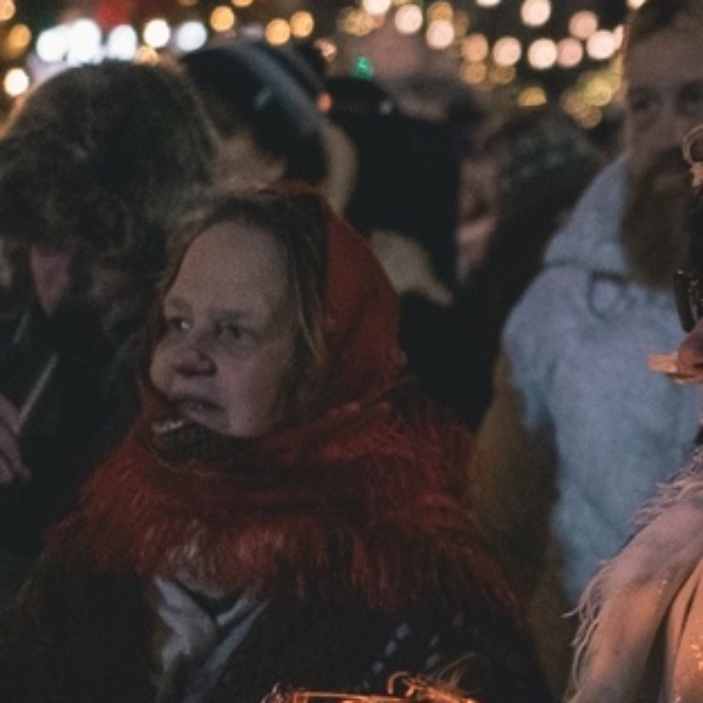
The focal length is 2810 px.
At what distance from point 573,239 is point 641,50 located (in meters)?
0.32

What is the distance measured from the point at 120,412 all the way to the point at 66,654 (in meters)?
0.80

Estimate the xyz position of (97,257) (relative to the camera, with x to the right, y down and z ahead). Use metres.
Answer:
(-0.38, -0.14, 4.24)

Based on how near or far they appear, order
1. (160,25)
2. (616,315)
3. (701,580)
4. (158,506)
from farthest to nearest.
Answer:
1. (160,25)
2. (616,315)
3. (158,506)
4. (701,580)

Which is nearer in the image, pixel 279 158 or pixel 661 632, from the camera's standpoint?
pixel 661 632

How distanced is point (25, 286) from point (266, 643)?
1430 mm

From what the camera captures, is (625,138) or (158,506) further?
(625,138)

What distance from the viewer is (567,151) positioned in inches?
296

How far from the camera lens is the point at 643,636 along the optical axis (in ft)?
8.23

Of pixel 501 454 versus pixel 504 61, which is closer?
pixel 501 454

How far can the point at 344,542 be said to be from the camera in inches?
125

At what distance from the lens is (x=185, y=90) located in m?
4.54

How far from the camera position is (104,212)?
4.25m

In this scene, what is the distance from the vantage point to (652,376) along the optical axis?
411 centimetres

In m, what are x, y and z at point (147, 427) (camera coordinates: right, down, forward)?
(-0.24, 0.09, 3.30)

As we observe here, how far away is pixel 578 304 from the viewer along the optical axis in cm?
426

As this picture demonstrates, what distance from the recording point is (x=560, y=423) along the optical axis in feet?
13.8

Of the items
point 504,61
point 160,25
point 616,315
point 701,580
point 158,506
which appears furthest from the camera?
point 504,61

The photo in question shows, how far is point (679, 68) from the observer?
415cm

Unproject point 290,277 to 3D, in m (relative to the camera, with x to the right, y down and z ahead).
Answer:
(-0.07, -0.09, 3.28)

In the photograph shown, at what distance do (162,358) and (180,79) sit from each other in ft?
4.59

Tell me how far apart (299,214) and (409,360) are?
1264mm

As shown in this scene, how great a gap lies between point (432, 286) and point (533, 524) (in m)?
1.10
